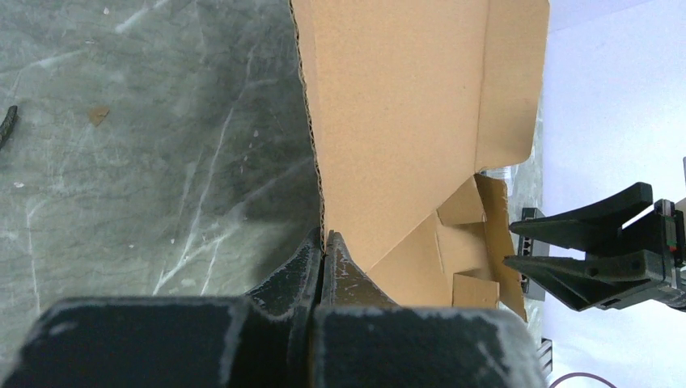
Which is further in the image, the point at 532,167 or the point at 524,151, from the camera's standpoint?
the point at 532,167

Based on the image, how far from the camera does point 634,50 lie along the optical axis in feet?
2.294

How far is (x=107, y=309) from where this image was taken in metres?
0.034

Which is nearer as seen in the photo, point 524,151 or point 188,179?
point 188,179

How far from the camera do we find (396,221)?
0.797ft

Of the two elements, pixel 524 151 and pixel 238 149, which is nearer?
pixel 238 149

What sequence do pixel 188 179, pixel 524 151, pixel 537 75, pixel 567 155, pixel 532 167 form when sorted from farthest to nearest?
pixel 567 155
pixel 532 167
pixel 524 151
pixel 537 75
pixel 188 179

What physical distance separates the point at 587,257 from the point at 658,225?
8.8cm

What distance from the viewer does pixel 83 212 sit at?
0.612ft

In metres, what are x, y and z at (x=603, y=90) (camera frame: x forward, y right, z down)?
(0.732, 0.554, -0.224)

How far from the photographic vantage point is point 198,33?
0.759 feet

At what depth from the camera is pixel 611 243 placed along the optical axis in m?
0.321

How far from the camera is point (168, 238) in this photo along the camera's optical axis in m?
0.217

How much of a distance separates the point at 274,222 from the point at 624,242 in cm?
30.5

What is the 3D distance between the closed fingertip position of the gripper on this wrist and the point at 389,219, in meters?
0.092

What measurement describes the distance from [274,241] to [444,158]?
0.155 meters

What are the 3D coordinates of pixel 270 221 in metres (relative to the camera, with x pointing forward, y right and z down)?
(0.269, -0.055, 0.019)

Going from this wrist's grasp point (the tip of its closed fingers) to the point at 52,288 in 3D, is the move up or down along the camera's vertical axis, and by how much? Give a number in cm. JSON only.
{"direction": "down", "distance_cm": 3.0}

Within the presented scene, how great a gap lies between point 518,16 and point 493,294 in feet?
0.995

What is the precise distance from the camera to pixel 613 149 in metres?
0.713

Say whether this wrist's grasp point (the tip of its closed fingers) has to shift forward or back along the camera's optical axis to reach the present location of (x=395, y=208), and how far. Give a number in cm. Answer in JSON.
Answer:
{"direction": "forward", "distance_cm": 8.7}

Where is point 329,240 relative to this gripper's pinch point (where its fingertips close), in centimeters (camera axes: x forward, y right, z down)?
(-2.2, 0.2, -0.1)

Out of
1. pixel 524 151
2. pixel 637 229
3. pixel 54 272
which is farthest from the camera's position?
pixel 524 151

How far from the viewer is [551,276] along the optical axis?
0.330 m

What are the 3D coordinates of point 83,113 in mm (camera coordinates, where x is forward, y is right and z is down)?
(187, -140, -45)

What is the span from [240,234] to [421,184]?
0.138m

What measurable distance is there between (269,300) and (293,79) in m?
0.242
